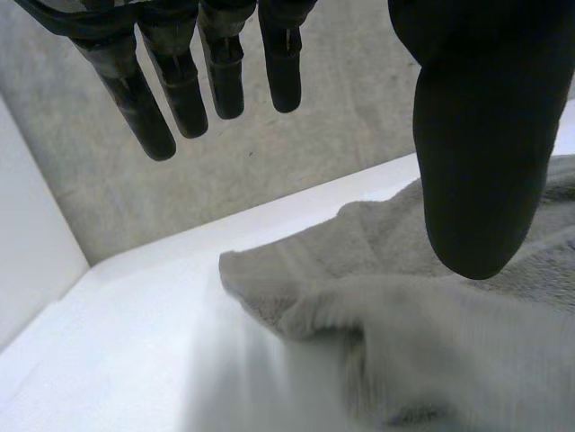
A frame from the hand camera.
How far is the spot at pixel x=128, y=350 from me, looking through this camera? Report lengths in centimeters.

about 31.0 cm

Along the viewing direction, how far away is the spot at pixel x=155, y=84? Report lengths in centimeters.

about 60.7 cm

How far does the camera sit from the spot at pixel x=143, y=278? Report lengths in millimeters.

about 481 mm

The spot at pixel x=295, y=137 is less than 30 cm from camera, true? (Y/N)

N

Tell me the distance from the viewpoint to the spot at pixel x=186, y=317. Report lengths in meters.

about 0.336 m

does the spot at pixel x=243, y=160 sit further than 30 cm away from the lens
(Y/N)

Y

